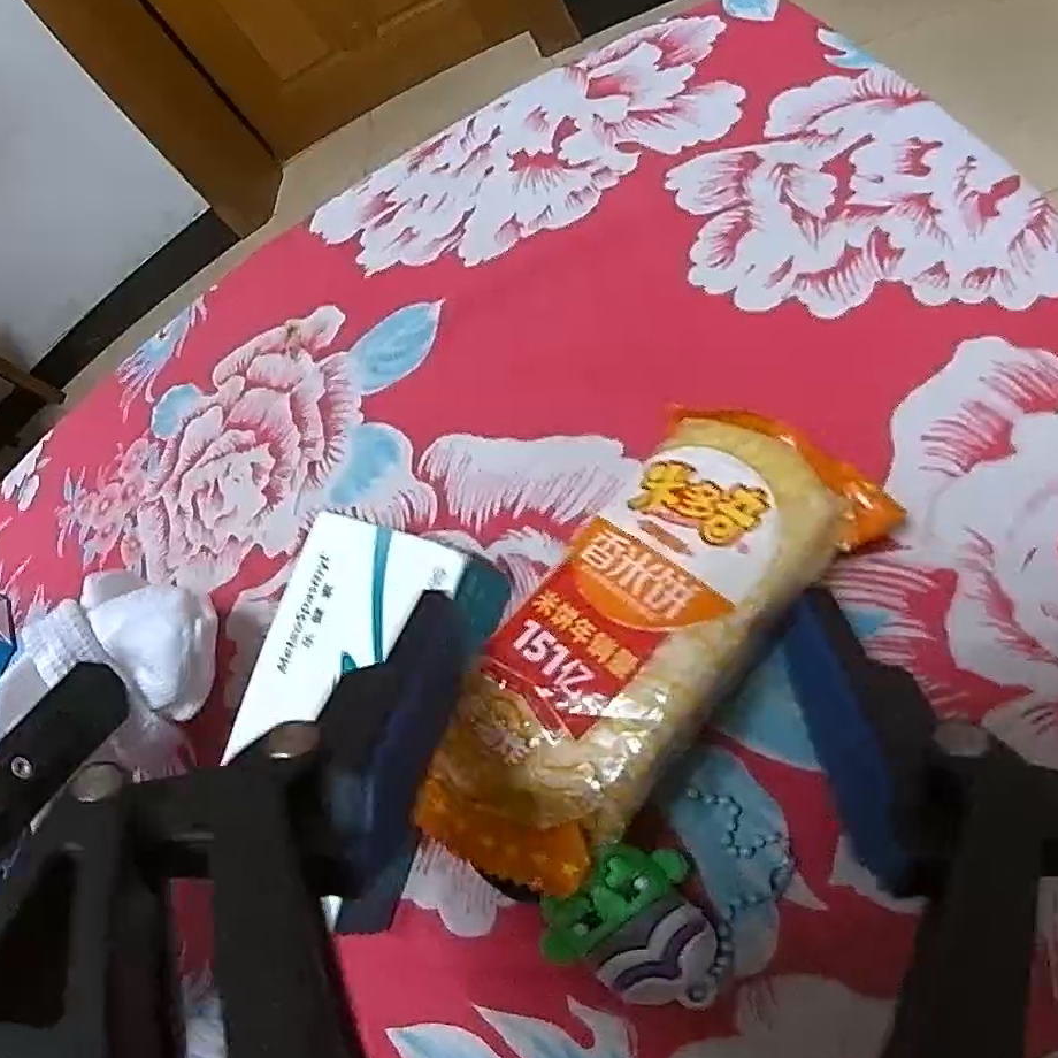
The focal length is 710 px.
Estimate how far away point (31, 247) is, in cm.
137.0
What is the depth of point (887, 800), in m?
0.069
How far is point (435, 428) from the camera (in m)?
0.189
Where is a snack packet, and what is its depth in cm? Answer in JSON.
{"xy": [603, 676], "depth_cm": 10.6}
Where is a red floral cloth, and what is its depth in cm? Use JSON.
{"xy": [723, 208], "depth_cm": 19.1}
